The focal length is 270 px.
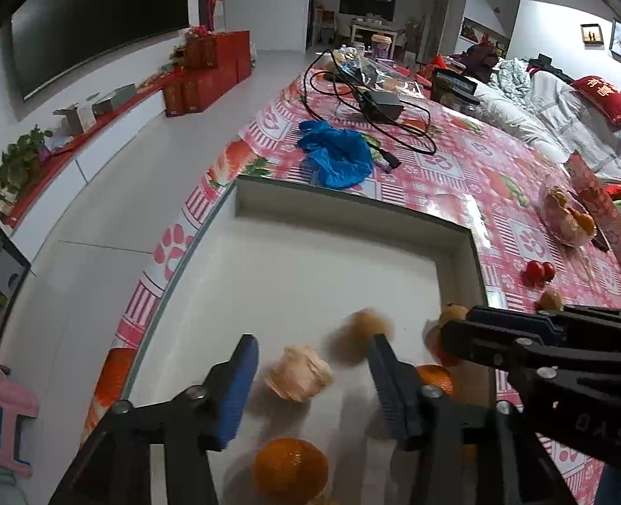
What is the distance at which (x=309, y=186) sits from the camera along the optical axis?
0.212 metres

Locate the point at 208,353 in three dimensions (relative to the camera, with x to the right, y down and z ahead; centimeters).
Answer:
(-6.6, 6.4, 15.3)

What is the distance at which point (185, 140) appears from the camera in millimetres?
1404

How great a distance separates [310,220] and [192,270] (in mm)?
107

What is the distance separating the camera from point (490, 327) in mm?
96

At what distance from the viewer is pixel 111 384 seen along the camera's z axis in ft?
0.353

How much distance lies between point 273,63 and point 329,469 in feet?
12.394

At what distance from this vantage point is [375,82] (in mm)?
744

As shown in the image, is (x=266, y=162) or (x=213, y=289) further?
(x=266, y=162)

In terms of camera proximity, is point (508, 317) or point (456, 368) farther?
point (456, 368)

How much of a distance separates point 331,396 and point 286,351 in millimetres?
40

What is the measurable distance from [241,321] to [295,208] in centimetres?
10.4

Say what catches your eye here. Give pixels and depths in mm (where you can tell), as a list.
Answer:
- shallow white tray (354, 221): 221 mm
- peeled pale fruit (300, 379): 124 mm
- blue crumpled bag (336, 154): 294 mm
- blurred brown longan (364, 331)

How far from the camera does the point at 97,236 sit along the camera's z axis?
89.5 centimetres

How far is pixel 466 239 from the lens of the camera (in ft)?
0.655

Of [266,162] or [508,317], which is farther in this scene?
[266,162]

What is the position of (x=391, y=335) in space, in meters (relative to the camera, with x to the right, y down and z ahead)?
(0.056, 0.056, 0.169)

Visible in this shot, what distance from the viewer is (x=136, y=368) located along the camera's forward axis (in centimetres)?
11.2
